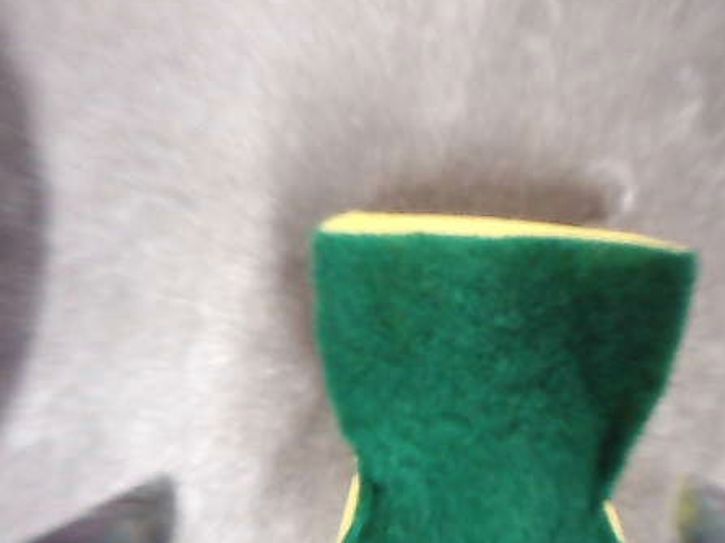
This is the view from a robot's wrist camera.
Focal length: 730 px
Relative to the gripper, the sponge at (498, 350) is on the right.
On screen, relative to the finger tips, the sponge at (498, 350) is higher.
